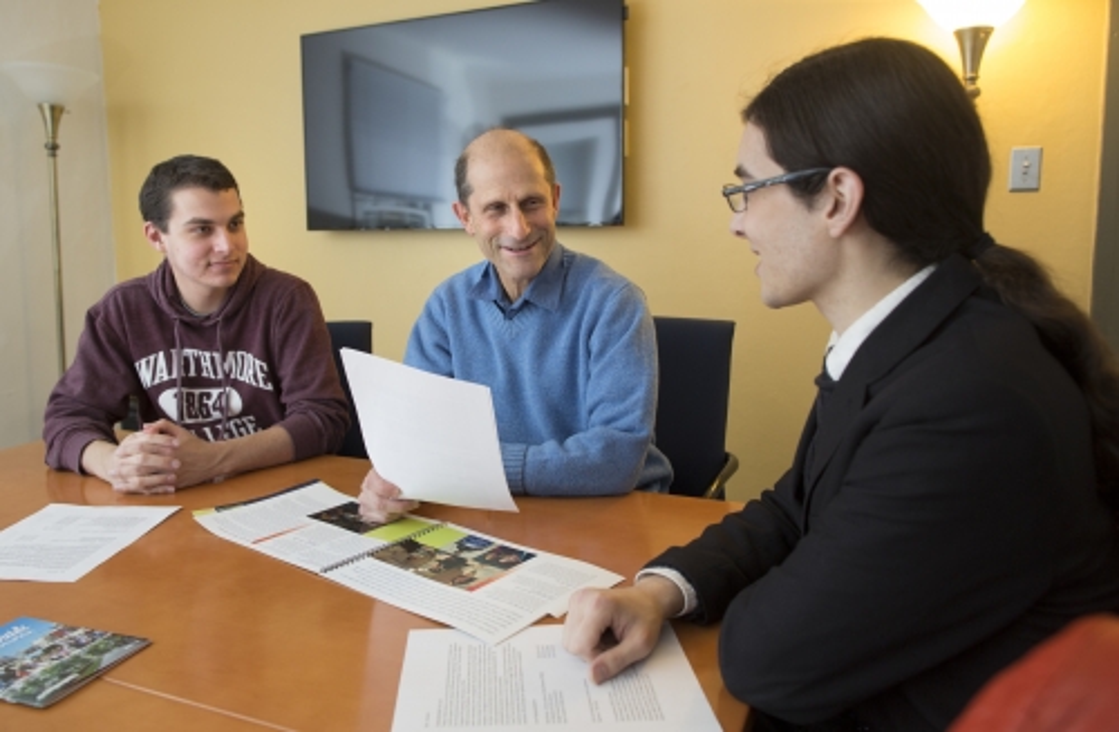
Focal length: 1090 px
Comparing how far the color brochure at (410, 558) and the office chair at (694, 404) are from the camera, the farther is the office chair.
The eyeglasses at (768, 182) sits 110 cm from the camera.
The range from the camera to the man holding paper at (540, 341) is 165 cm.
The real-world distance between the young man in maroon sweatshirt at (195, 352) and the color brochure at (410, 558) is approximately 72 cm.
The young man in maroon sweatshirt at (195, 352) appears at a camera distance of 177 cm.
